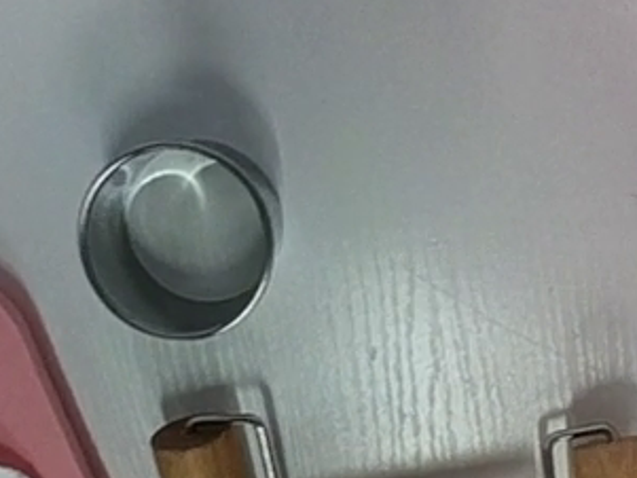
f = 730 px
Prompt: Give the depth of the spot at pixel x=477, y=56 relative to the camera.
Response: 22.5 cm

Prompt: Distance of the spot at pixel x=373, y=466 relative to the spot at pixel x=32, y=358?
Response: 13.2 cm

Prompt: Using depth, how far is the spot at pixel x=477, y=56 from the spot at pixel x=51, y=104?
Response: 14.5 cm

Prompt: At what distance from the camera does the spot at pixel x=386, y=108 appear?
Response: 23.1 cm

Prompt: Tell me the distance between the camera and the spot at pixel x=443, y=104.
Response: 22.9 cm

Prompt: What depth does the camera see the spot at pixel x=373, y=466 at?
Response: 25.5 cm

